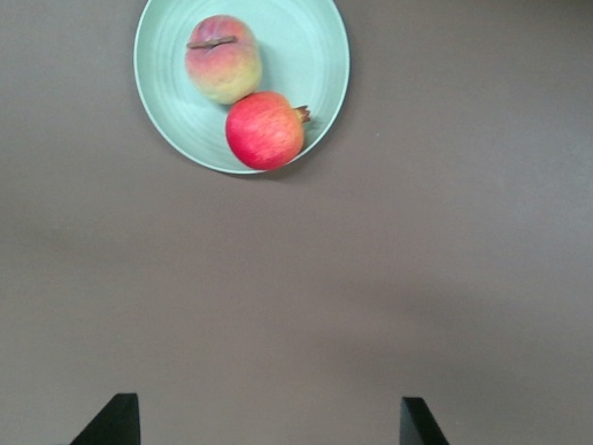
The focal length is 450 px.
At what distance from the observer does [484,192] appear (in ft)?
1.704

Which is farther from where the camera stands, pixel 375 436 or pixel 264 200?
pixel 375 436

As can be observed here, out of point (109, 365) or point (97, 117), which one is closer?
point (97, 117)

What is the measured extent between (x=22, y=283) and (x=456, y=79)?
22.43 inches

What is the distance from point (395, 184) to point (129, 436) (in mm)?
431

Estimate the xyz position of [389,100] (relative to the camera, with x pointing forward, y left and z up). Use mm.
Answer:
(507, -104, 137)

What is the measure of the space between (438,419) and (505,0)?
0.504 metres

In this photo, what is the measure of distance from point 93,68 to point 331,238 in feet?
1.088

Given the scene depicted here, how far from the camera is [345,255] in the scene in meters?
0.533

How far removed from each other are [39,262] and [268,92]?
34.8 cm

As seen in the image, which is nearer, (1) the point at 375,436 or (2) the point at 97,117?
(2) the point at 97,117

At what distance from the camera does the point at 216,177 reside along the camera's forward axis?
524 millimetres

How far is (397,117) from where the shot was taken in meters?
0.509

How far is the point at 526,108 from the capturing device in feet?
1.655

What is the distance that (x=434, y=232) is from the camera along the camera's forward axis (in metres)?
0.527

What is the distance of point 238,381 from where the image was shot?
1.836 ft

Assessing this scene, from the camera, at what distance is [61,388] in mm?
565

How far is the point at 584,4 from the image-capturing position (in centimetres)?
48.7

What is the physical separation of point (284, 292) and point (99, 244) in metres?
0.231

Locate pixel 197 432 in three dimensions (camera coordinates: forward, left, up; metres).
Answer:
(0.571, 0.131, -0.277)

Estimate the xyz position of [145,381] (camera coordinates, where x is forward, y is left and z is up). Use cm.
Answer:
(56.2, 19.4, -20.4)
